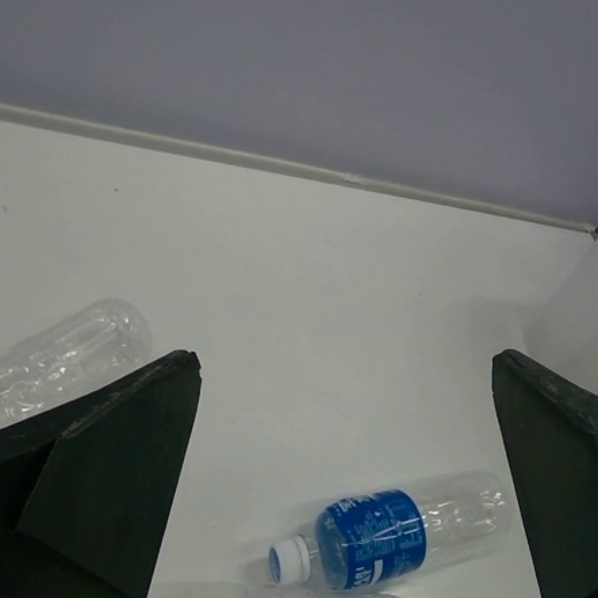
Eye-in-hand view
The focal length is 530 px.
### Would nudging the white cap at [288, 555] rightward in the camera's view give it more room from the blue-labelled bottle at [439, 522]?
[A] yes
[B] no
B

### If the white cap at [288, 555] got shoved away from the blue-labelled bottle at [439, 522], would it move to the right from the camera's view?
[A] no
[B] yes
A

